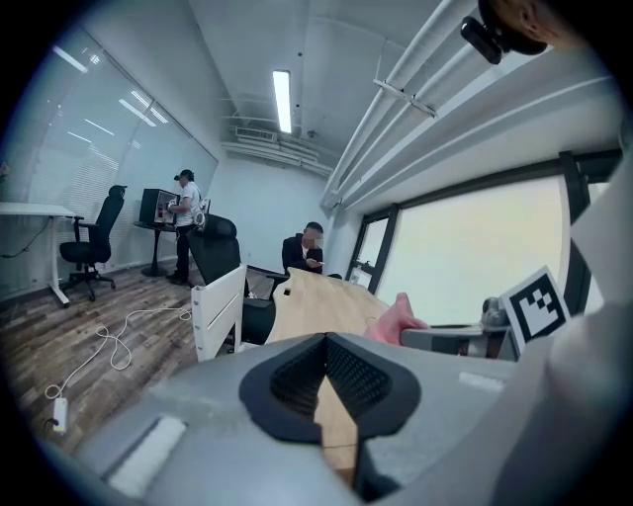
Looking through the camera, the cloth at pixel (398, 317) is about 0.2 metres away.
Looking through the camera, point (426, 275) is about 1.1 metres away.
Looking through the camera, point (286, 141) is about 2.7 metres away.
